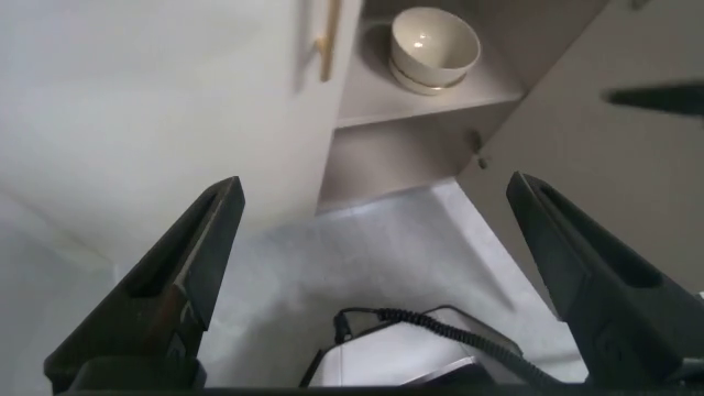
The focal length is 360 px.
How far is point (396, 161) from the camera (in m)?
0.896
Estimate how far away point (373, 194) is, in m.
0.851
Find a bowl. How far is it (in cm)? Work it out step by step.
Position in the image: (436, 45)
Opposite edges: (392, 46), (481, 49)
Size in the image = √((481 - 392)² + (49 - 46)²) = 89 px
Real size ≈ 15.2 cm
Distance = focal length · real size / size in the image = 360 · 15.2 / 89 = 61.5 cm
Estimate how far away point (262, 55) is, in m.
0.363
